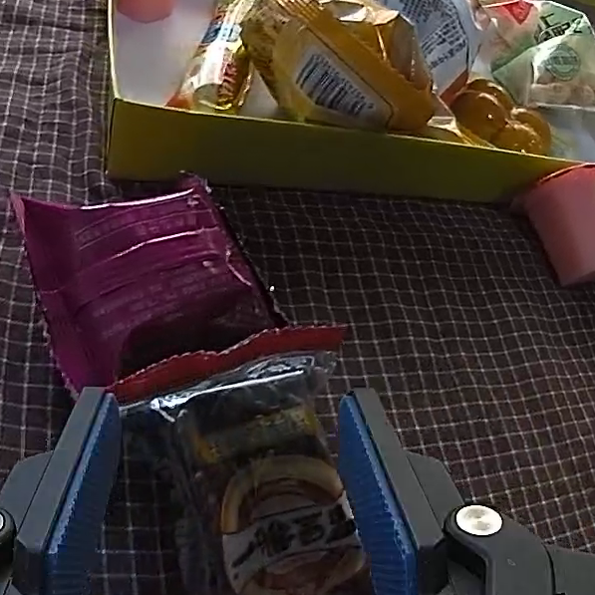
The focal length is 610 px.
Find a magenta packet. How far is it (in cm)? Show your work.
Location: (142, 282)
Edges: (37, 298), (236, 241)
Span in the image = sqrt((236 - 37)^2 + (298 - 241)^2) = 207 px
Real span ≈ 5.6 cm
Distance from the camera = focal length * real span / span in the image = 610 * 5.6 / 207 = 16.5 cm
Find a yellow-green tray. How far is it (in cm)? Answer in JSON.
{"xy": [306, 162], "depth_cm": 21.5}
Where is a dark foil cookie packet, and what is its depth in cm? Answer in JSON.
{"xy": [276, 526], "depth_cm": 13.3}
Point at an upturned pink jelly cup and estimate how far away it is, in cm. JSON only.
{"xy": [574, 227], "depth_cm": 21.6}
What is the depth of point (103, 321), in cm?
14.9
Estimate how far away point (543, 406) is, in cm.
18.7
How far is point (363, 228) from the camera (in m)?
0.219
